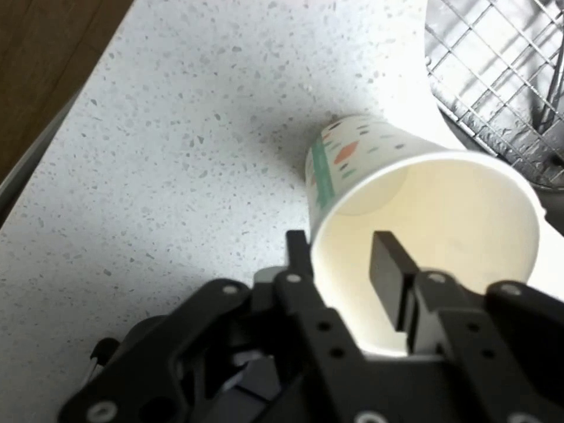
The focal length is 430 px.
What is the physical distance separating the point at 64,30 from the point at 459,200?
1.169 metres

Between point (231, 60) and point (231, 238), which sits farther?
point (231, 238)

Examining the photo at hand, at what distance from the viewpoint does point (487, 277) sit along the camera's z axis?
0.189 meters

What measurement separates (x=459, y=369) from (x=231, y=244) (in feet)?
0.685

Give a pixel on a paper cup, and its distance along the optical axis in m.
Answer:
(439, 224), 0.223 m

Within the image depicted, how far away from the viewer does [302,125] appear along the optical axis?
0.251 m

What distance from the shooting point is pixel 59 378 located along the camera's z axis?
13.15 inches

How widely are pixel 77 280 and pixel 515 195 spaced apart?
0.268 meters

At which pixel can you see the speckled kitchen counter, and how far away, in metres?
(163, 147), 0.253 metres

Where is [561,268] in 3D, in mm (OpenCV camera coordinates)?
(189, 39, 302)

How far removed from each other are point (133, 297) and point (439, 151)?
9.23 inches

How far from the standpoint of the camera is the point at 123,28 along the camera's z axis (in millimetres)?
224

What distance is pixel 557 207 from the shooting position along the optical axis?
0.522m

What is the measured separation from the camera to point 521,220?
16.9 cm

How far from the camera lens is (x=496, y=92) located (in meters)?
0.474

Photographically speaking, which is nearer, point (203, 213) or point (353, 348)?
point (353, 348)

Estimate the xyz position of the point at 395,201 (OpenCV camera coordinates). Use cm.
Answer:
(6.9, -0.6, 26.7)

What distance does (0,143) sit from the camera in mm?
1192

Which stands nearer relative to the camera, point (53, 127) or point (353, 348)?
point (353, 348)
